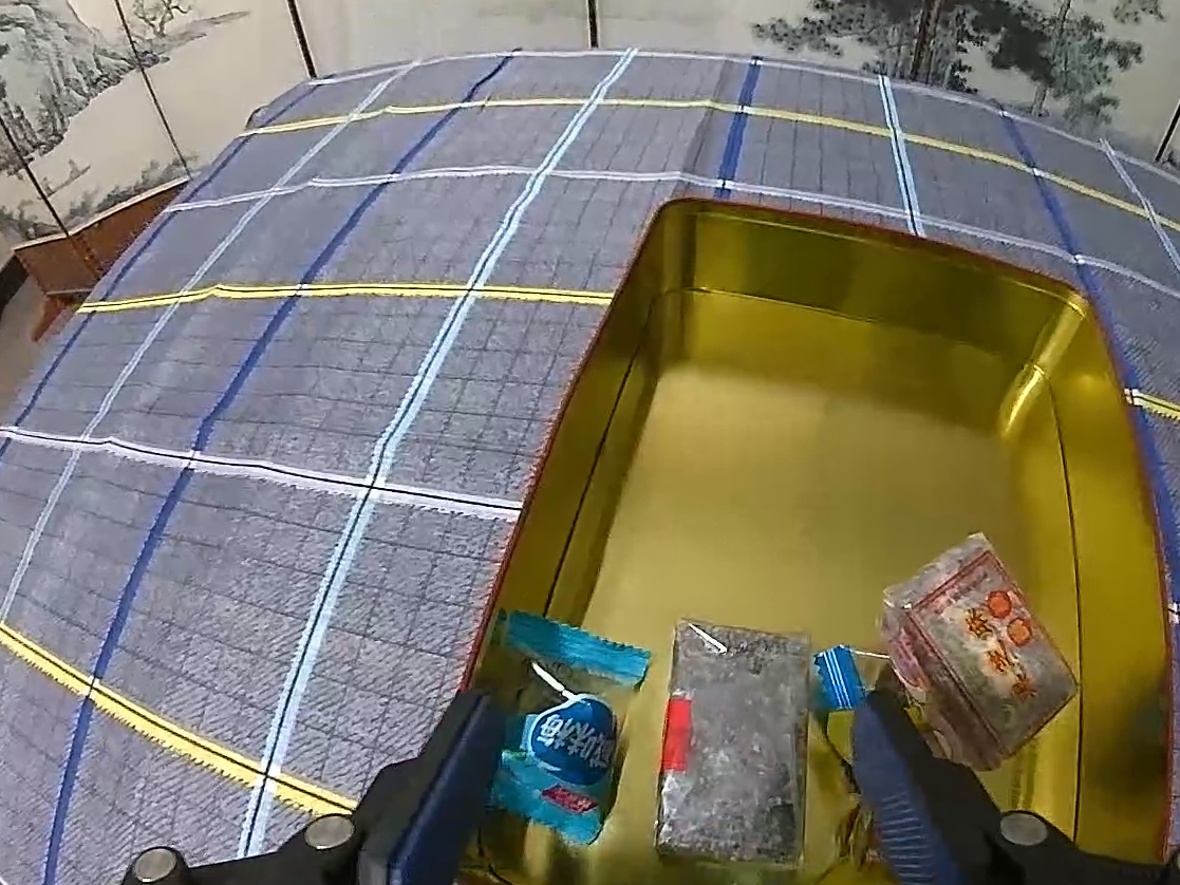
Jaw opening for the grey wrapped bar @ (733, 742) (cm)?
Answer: 3.5 cm
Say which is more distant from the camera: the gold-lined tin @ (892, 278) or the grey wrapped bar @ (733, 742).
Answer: the gold-lined tin
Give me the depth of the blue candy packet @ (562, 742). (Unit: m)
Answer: 0.148 m
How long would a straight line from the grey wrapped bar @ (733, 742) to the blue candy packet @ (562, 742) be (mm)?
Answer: 41 mm
